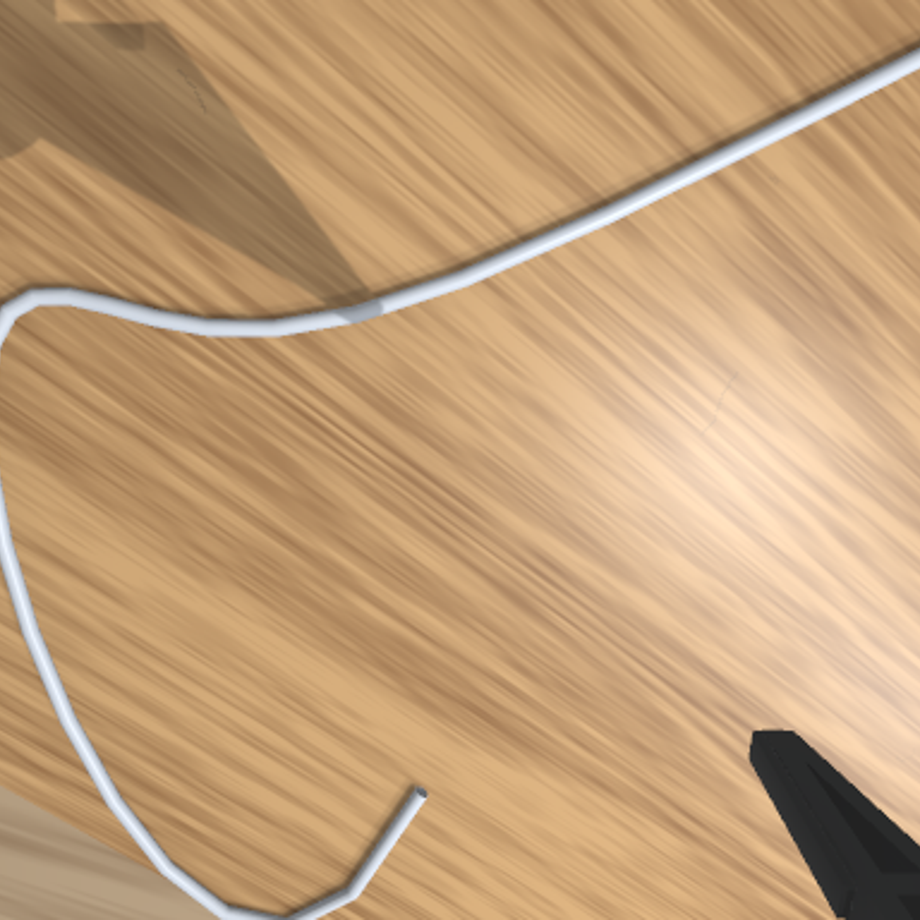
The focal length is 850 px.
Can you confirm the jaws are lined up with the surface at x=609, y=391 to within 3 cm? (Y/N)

N

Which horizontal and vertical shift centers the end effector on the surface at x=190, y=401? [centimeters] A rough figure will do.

Left: 4 cm and up: 2 cm

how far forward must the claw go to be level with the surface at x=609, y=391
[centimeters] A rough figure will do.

About 11 cm

